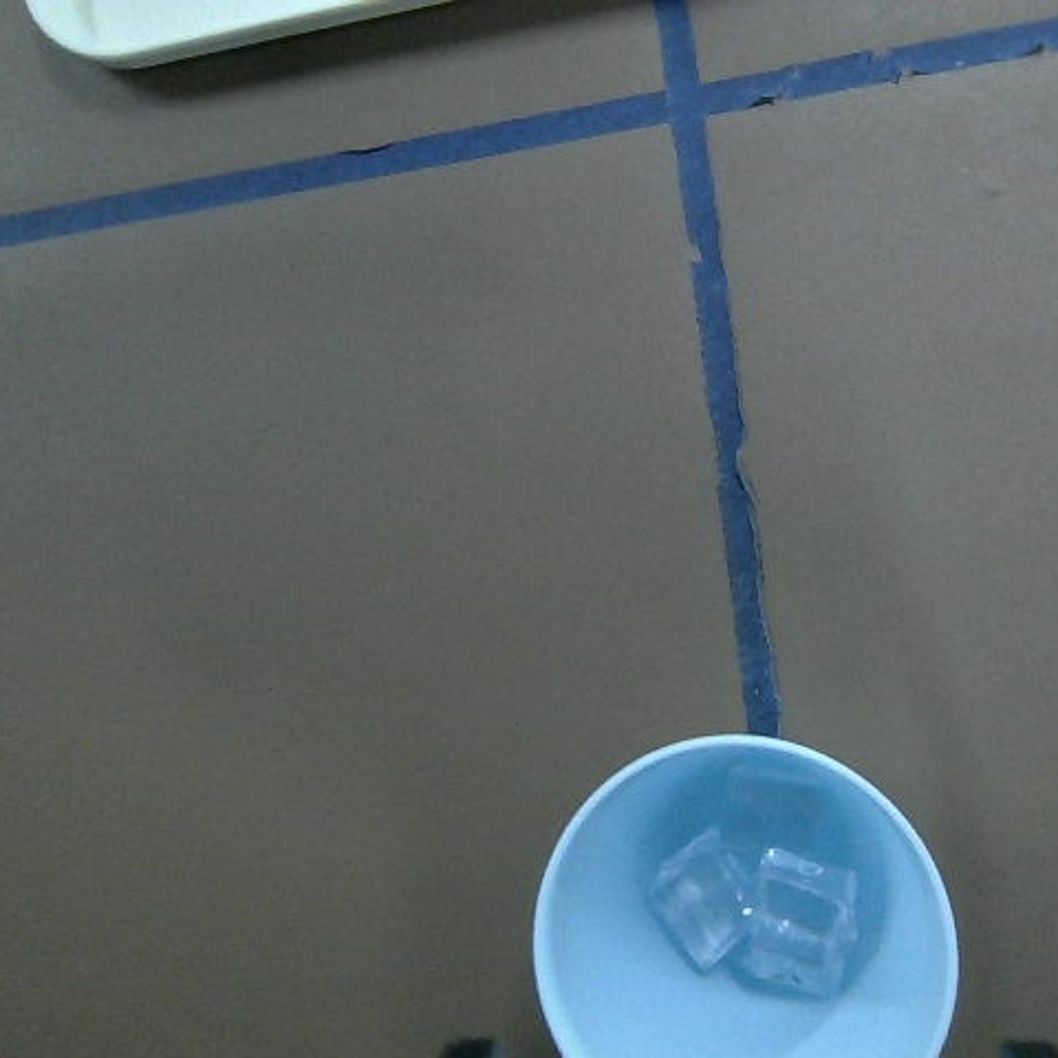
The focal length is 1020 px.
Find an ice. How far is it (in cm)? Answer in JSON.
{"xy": [697, 891], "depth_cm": 25.8}
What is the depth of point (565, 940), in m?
0.20
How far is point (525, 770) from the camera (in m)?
0.28
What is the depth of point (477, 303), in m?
0.29
